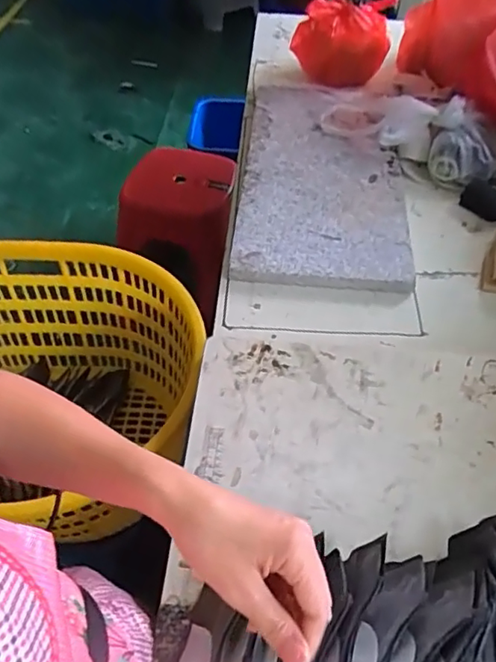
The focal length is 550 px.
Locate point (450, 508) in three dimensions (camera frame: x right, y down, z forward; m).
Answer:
(0.227, 0.199, 0.604)

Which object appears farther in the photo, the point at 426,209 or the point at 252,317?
the point at 426,209

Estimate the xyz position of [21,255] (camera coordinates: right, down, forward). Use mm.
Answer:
(-383, -128, 957)

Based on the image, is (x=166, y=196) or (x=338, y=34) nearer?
(x=338, y=34)

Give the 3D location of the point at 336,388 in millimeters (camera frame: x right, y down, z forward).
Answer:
(116, 76, 713)

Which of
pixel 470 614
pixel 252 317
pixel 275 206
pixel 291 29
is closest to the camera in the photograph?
pixel 470 614

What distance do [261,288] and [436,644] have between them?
556mm

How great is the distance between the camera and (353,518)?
0.607m

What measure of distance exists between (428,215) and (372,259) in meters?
0.204

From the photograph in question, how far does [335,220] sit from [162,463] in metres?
0.668

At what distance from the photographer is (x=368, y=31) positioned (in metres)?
1.214

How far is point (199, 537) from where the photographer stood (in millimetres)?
339

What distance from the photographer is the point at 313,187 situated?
3.312 ft

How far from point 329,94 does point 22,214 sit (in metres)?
1.460

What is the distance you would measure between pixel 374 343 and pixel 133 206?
0.966 meters

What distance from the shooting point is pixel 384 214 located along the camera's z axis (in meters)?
0.954

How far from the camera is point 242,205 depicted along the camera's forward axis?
979mm

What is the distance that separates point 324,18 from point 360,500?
1.052 meters

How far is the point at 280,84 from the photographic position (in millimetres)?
1340

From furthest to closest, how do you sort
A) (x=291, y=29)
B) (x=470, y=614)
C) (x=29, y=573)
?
1. (x=291, y=29)
2. (x=470, y=614)
3. (x=29, y=573)

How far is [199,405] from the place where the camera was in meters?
0.706

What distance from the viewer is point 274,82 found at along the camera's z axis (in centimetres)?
136.4

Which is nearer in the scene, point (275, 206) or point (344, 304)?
point (344, 304)
